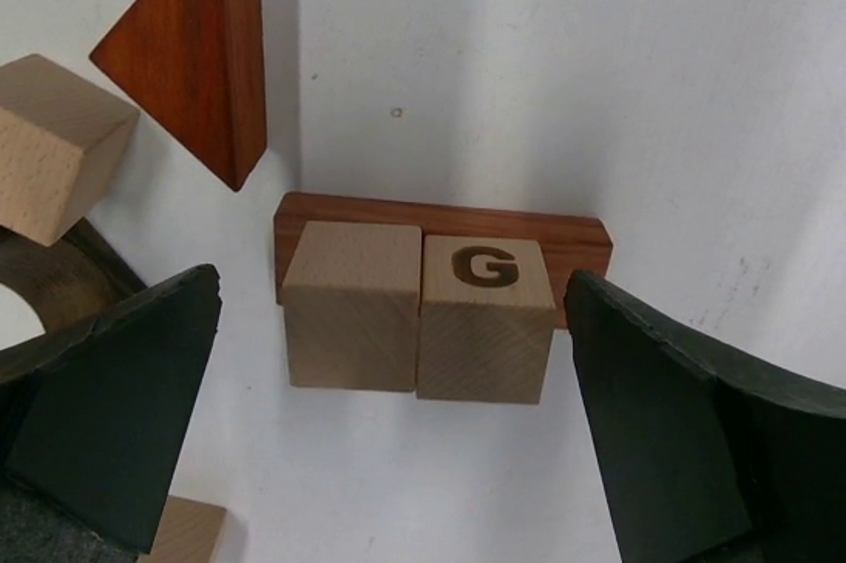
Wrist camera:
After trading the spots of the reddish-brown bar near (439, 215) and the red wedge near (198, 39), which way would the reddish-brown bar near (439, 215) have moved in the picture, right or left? Left
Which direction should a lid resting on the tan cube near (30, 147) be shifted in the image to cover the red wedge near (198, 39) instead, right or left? Right
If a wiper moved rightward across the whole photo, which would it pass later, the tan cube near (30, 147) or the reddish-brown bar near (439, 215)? The reddish-brown bar
